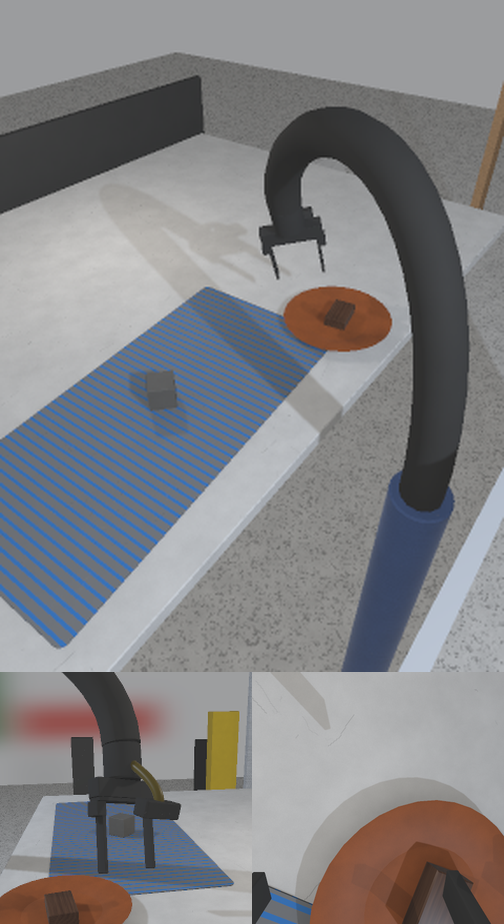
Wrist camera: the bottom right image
The block located at [430, 898] is how far from the plate located at [400, 858]?
A. 4.1 centimetres
B. 8.7 centimetres

A.

distance camera the block located at [430, 898]
A. 15.2 centimetres
B. 8.2 centimetres

A.

Estimate how far from the lens the plate located at [400, 858] is.
A. 9.9 centimetres
B. 16.6 centimetres

B.

